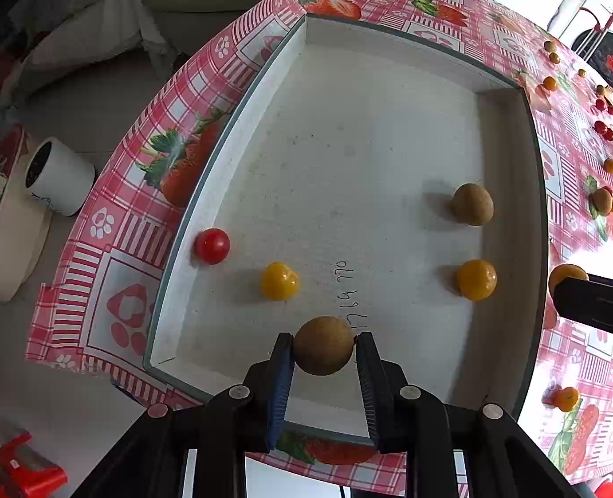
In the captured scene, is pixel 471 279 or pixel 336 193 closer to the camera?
pixel 471 279

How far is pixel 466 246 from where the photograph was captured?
0.16 metres

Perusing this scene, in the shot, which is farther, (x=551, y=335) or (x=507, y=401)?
(x=551, y=335)

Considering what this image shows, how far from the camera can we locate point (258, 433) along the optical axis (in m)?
0.06

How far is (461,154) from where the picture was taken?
0.17m

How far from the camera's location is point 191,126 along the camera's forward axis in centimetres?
16.8

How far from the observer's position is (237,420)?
6.4cm

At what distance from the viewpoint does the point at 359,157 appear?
6.80 inches

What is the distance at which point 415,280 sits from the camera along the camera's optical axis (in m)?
0.15

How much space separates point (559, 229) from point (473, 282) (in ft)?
0.44

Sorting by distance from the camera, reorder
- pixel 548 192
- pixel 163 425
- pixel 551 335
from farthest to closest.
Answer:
pixel 548 192, pixel 551 335, pixel 163 425

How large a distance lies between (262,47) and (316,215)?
17.0 cm

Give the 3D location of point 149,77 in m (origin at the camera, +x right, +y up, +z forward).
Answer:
(-0.764, 0.834, 0.968)

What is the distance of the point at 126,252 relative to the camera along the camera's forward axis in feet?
0.49

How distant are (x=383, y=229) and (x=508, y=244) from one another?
96 millimetres

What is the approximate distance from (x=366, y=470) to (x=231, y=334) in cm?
11.8

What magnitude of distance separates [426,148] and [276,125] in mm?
108

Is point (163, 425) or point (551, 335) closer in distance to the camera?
point (163, 425)

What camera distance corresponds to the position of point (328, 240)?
159 millimetres

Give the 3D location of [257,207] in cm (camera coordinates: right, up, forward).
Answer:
(-3.1, 2.6, 16.6)

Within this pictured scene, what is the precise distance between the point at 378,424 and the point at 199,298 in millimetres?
125

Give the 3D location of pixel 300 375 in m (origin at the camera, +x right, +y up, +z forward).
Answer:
(-0.004, -0.070, 0.141)

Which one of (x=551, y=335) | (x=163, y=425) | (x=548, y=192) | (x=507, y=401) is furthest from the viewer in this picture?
(x=548, y=192)
